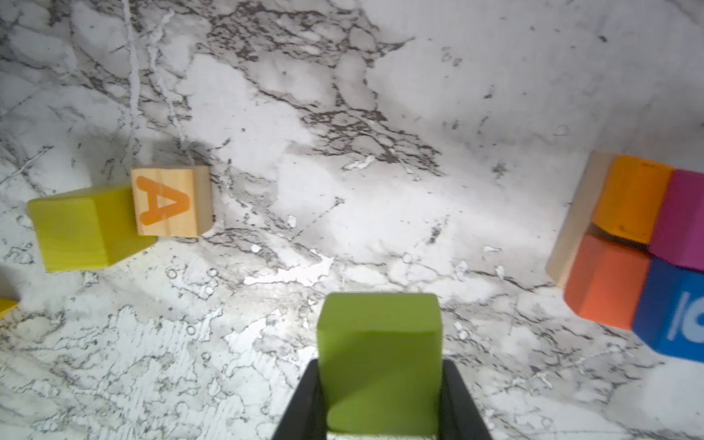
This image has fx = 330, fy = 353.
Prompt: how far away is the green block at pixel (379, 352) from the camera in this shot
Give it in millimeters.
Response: From the lens, the green block at pixel (379, 352) is about 82 mm away.

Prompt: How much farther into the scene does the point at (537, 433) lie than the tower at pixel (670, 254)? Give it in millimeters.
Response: The difference in camera distance, the point at (537, 433) minus the tower at pixel (670, 254), is 71 mm.

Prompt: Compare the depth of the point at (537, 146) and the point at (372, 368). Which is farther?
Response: Comparing the point at (372, 368) and the point at (537, 146), the more distant object is the point at (537, 146).

